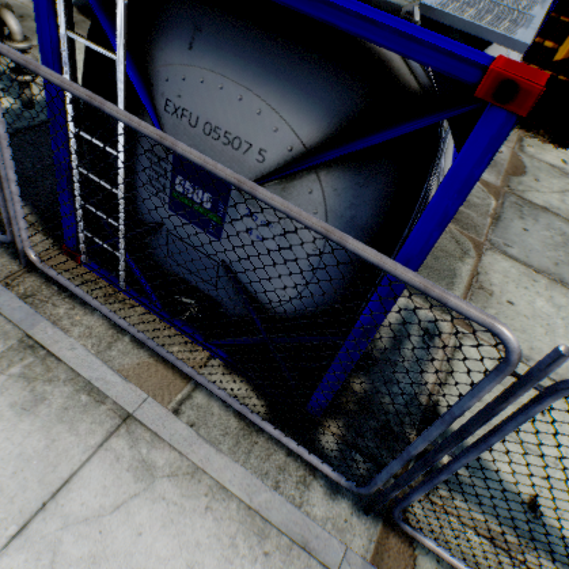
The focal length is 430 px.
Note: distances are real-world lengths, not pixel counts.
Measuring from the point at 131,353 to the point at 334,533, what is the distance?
2143mm

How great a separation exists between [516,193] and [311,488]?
259 inches

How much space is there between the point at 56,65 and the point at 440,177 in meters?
2.71

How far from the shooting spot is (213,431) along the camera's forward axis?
141 inches

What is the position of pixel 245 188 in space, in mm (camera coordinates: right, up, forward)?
(-206, 503, 2198)

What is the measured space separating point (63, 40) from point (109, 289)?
88.4 inches

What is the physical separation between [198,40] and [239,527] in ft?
10.5

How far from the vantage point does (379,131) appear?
2.11 metres

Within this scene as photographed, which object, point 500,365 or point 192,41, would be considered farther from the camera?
point 192,41

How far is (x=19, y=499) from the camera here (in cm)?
294

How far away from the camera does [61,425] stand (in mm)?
3292

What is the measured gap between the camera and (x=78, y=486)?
3072mm

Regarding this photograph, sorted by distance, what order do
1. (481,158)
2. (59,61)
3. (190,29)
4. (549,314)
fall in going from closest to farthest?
(481,158), (190,29), (59,61), (549,314)

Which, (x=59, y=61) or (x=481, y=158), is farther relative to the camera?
(x=59, y=61)

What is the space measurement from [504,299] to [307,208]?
4.04m

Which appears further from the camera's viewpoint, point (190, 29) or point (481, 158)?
point (190, 29)

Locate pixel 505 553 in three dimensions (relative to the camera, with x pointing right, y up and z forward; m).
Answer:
(1.69, -2.04, 3.56)

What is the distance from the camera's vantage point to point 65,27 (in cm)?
262

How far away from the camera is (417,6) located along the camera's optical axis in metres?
2.46

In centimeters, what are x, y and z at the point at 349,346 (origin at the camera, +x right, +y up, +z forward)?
(44, -42, 304)

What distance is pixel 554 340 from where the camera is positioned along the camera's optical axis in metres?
5.35

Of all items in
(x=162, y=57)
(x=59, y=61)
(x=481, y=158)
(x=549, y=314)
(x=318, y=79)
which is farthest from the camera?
(x=549, y=314)

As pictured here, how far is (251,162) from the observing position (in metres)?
2.58
